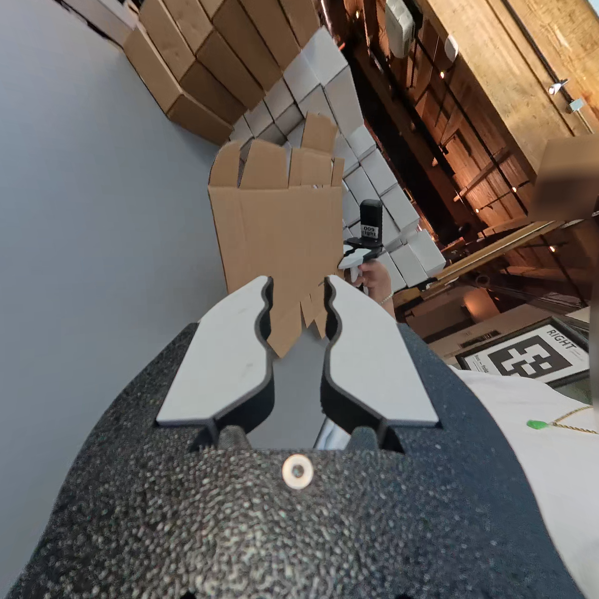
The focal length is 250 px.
1. Let me know the depth of the surface at [538, 489]. Give it in cm.
24.7 cm.
2. How far is the surface at [592, 121] from where the picture was taken, in cm?
301.8 cm.
3. how far away is the surface at [538, 489] from the surface at [592, 121]
Give it in cm.
488.7 cm.
4. Less than 47 cm from the camera: is that where the surface at [49, 74] is? (yes/no)
Yes.
5. Need to know the nearer one: the surface at [229, 416] or the surface at [292, 231].
The surface at [229, 416].
6. Okay, the surface at [213, 538] versus the surface at [129, 137]: which one's closer to the camera?
The surface at [213, 538].
7. Tell me the distance between the surface at [129, 137] and the surface at [229, 416]. Give it in cm.
34.4 cm.
